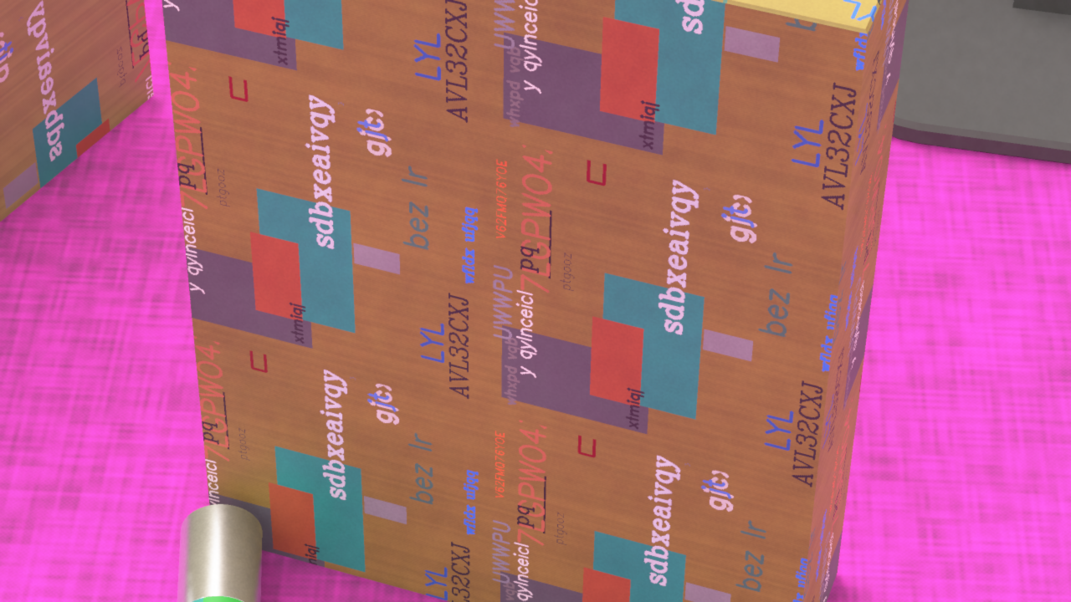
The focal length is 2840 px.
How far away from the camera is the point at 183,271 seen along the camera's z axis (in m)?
1.02

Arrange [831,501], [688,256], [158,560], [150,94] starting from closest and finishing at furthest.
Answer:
[688,256] < [831,501] < [158,560] < [150,94]

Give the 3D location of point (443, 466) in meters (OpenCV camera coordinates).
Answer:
(-0.028, 0.050, 0.863)

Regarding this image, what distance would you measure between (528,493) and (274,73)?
15.9 cm

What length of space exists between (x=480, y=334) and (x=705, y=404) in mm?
68

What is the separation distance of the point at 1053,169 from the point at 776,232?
1.110 feet

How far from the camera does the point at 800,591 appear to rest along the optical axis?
0.84 m

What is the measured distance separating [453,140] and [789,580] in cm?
17.4

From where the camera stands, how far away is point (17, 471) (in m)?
0.94

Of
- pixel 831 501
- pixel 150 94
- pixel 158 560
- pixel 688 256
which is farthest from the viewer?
pixel 150 94

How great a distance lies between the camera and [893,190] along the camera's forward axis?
1058mm

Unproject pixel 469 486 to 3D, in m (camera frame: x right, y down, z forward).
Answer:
(-0.020, 0.056, 0.865)

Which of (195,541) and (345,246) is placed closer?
(345,246)

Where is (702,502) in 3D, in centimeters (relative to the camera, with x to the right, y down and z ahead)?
(4.9, 5.9, 83.5)

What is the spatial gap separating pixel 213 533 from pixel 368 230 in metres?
0.14

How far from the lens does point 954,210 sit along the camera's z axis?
1.05 m

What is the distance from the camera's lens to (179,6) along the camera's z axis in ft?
2.55

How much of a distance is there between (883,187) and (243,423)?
21.7 cm

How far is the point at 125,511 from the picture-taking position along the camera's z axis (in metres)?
0.93

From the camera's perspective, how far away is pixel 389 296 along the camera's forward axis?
0.82 m

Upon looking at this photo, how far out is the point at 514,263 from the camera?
2.616ft

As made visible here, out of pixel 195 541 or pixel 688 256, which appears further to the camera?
pixel 195 541
